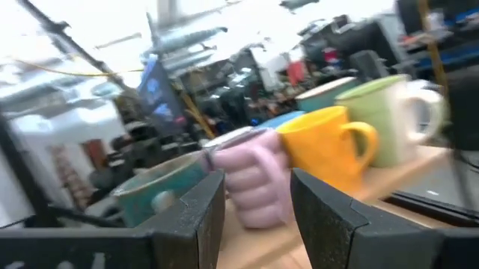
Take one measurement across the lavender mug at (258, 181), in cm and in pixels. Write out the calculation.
Physical size: about 10.4 cm
Edges: (243, 142), (276, 226)
Apparent size = sqrt((276 - 243)^2 + (226 - 142)^2) = 90 px
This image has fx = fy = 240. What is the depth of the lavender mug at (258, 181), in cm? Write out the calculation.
Depth = focal length * physical size / apparent size = 240 * 10.4 / 90 = 27.7 cm
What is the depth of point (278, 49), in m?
4.594
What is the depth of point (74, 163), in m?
3.784
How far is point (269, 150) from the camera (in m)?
0.271
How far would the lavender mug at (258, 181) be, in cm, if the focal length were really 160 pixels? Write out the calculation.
Depth = focal length * physical size / apparent size = 160 * 10.4 / 90 = 18.5 cm
